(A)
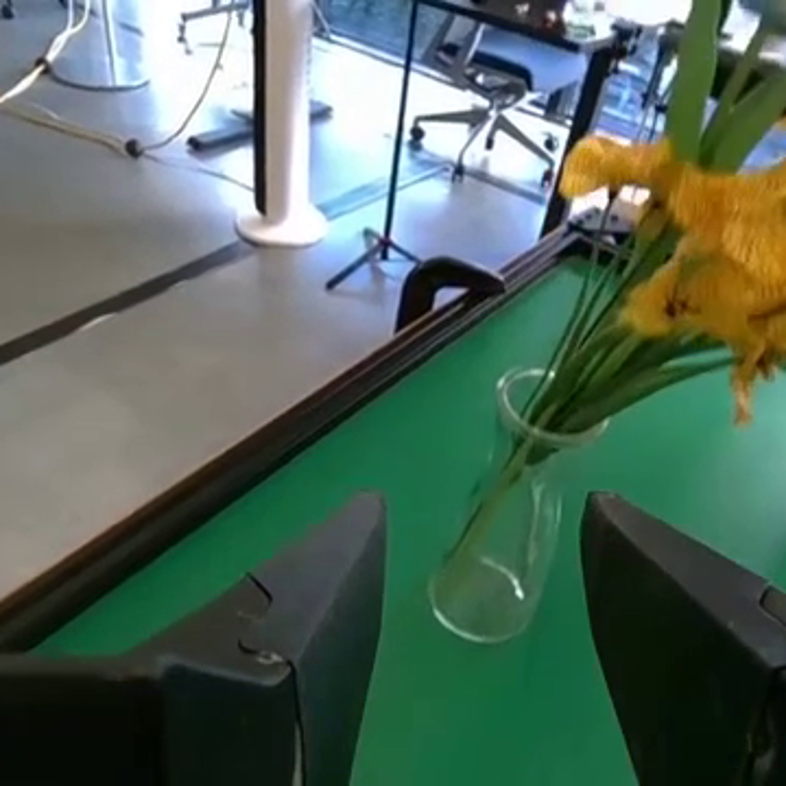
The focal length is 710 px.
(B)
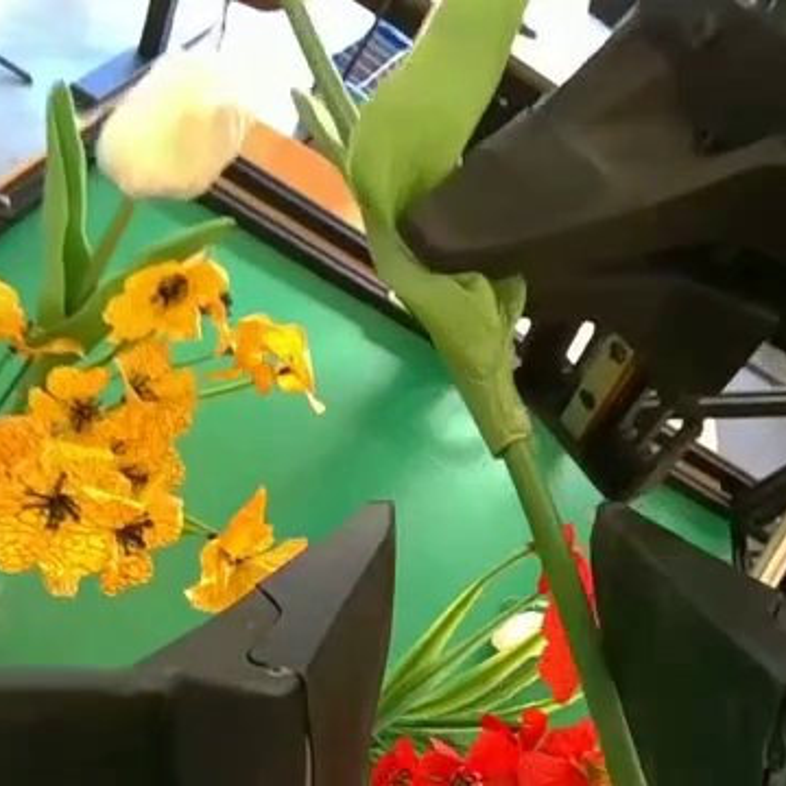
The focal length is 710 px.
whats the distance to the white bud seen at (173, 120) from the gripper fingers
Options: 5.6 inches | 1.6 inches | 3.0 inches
5.6 inches
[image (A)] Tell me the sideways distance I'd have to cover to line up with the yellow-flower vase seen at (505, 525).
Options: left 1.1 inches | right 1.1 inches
right 1.1 inches
